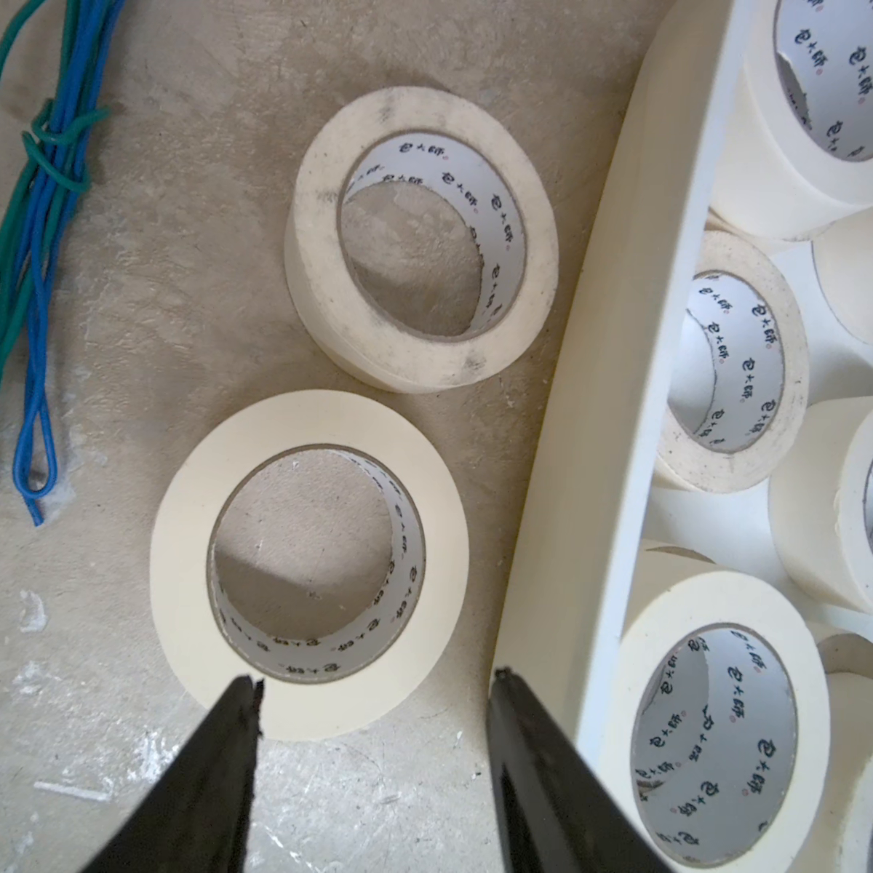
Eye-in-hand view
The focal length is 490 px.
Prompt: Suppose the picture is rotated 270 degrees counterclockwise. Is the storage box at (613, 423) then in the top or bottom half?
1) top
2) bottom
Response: 2) bottom

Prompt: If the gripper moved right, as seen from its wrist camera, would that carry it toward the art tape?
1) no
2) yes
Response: 2) yes

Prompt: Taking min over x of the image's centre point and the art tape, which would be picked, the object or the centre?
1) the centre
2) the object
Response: 1) the centre

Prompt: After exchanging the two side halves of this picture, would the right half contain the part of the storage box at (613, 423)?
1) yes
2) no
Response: 2) no

